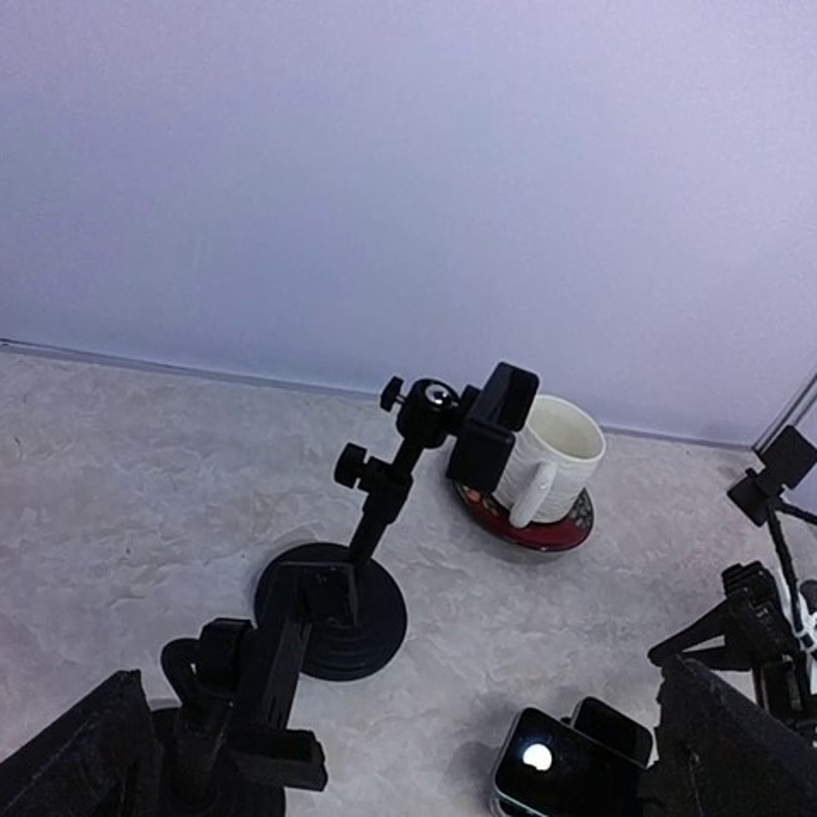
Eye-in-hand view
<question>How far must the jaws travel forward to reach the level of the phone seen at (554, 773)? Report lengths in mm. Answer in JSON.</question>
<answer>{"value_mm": 127}</answer>
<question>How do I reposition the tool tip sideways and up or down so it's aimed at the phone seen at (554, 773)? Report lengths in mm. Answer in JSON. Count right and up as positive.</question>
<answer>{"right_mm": 98, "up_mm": -262}</answer>
